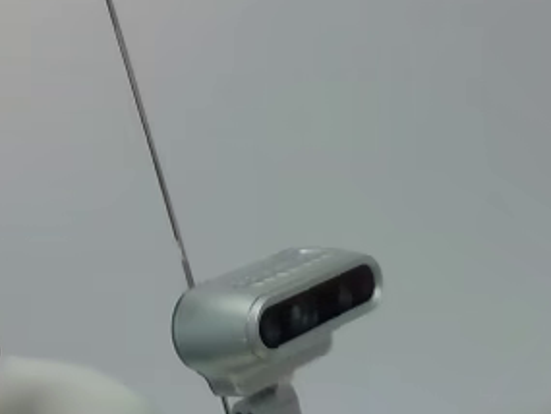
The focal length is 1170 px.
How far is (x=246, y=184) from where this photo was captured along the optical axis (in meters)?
0.896

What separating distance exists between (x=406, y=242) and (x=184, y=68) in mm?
218

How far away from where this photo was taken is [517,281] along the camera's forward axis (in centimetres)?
93.5

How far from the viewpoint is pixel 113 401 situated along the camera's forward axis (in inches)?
23.69

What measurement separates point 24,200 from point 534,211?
39.6 centimetres

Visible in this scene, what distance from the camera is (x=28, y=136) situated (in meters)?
0.871

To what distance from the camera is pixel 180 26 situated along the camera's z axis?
0.879 metres

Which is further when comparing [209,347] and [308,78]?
[308,78]

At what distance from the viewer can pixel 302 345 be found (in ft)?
1.653

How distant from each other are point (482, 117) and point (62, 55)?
322 millimetres

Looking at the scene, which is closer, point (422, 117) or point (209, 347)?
point (209, 347)

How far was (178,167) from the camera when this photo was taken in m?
0.887

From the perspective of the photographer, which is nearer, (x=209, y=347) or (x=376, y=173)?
(x=209, y=347)

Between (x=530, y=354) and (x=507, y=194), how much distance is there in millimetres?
134

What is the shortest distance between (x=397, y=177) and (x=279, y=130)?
10.0 centimetres

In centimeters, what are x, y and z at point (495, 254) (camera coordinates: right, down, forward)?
(17.7, 3.8, 93.1)

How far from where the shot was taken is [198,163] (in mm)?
889

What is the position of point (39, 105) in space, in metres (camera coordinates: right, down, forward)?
(-0.170, -0.073, 0.871)

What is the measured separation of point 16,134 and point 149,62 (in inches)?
4.31

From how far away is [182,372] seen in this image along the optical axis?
0.898 m

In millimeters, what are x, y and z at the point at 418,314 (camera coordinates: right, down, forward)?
(114, 86, 924)
